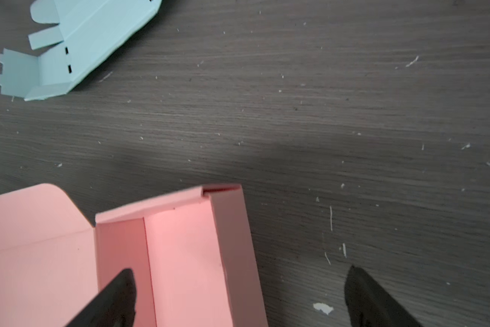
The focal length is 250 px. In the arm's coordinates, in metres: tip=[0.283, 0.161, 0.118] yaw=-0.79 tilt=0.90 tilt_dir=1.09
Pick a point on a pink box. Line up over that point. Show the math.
Pink box: pixel (0, 296)
Going straight down, the gripper lands at: (300, 262)
Gap right in the image ≈ -0.231 m
Gap up in the image ≈ -0.026 m
Image right, in the arm's axes = (cos(yaw), sin(yaw)) = (cos(-0.79), sin(-0.79)) = (0.704, -0.710)
Image up, in the arm's axes = (-sin(yaw), cos(yaw)) = (0.710, 0.704)
Move = gap right * image right + gap up * image up = -0.231 * (0.704, -0.710) + (-0.026) * (0.710, 0.704) = (-0.181, 0.146) m
Target = tip + move = (0.283, 0.161) + (-0.181, 0.146) = (0.102, 0.307) m
Distance to move = sqrt((-0.181)^2 + 0.146^2) = 0.233 m
Lined up already (within 0.02 m)? 0.233 >= 0.02, so no
